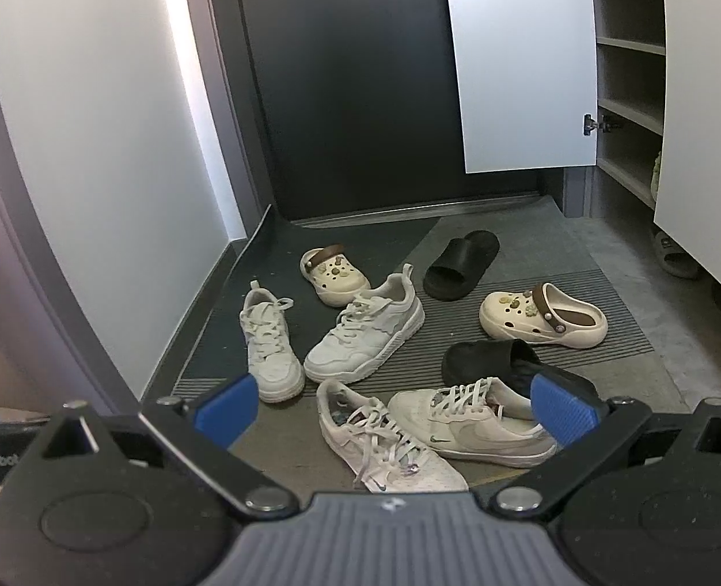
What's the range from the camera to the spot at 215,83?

1.00 metres

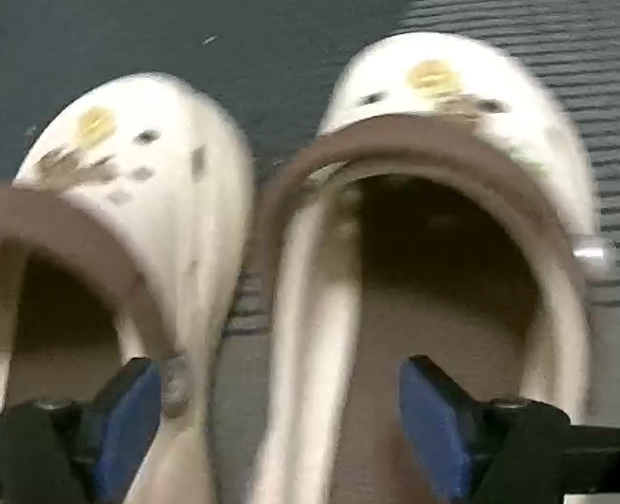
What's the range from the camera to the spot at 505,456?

0.08 metres

